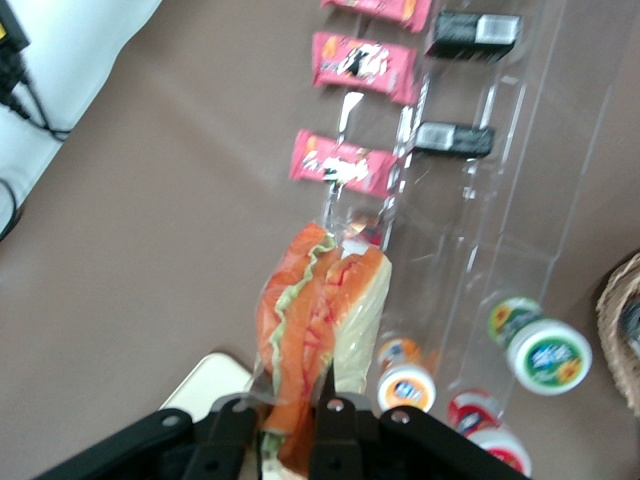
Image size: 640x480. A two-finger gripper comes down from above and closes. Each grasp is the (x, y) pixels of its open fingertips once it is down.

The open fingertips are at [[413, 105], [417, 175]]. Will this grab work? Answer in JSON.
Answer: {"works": true}

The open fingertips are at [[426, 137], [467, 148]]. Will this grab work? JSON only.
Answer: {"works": false, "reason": "too_narrow"}

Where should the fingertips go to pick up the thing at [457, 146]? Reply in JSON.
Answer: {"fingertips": [[442, 168], [450, 116]]}

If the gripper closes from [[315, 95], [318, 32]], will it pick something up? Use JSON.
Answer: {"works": false, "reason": "off_balance"}

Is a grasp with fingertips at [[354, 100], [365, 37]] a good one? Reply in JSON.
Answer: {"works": true}

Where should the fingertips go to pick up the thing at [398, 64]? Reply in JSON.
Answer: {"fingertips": [[340, 100], [390, 40]]}

